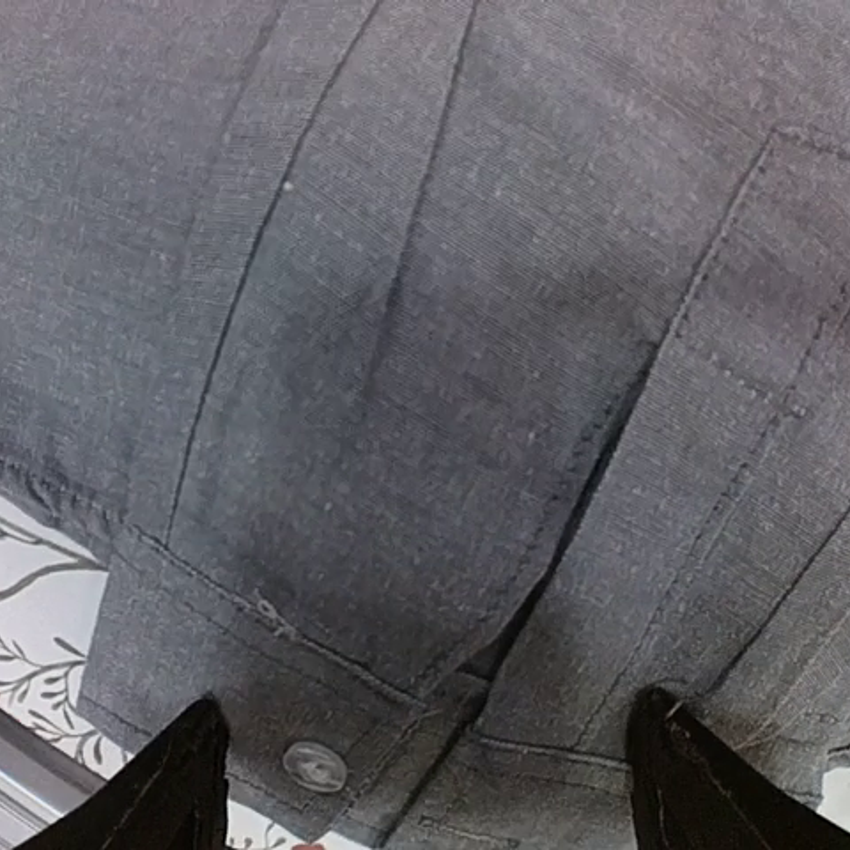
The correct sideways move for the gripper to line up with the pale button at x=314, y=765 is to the left.
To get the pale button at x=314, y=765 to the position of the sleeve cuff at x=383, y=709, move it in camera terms 1.4 cm right, 1.6 cm up and 0.5 cm back.
